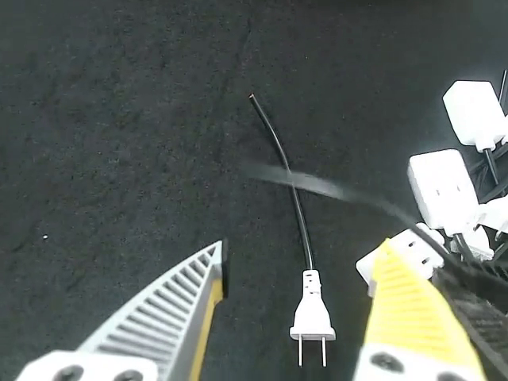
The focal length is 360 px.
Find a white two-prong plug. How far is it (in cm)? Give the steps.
Position in the image: (311, 325)
Edges: (293, 324), (328, 314)
Apparent span = sqrt((328 - 293)^2 + (324 - 314)^2) = 36 px
Physical span: about 2.0 cm
Distance = focal length * physical span / apparent span = 360 * 2.0 / 36 = 20.0 cm
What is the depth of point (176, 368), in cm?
7.9
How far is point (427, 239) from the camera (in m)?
0.21
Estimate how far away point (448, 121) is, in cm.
27.3
